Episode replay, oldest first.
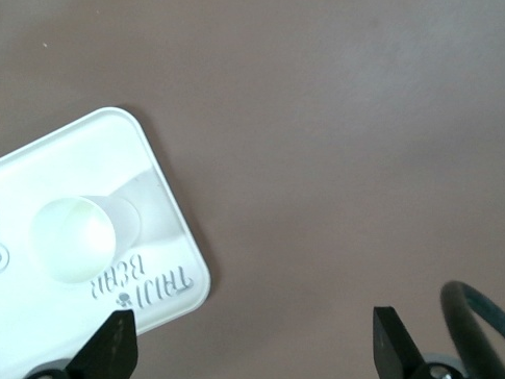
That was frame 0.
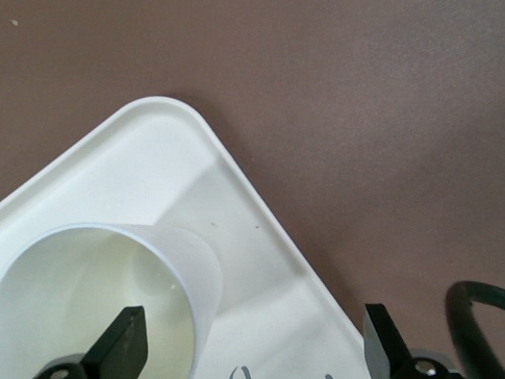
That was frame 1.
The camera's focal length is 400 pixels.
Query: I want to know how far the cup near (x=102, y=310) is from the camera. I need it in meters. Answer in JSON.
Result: {"result_m": 0.204}
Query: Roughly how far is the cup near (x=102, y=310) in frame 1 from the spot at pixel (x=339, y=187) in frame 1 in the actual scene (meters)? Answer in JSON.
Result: {"result_m": 0.133}
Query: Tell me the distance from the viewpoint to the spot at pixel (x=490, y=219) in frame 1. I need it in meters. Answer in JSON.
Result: {"result_m": 0.203}
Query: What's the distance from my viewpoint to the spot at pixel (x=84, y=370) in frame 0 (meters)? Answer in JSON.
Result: {"result_m": 0.120}
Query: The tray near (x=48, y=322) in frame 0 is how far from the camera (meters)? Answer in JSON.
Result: {"result_m": 0.441}
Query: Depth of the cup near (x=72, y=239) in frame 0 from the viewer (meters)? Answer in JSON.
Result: {"result_m": 0.397}
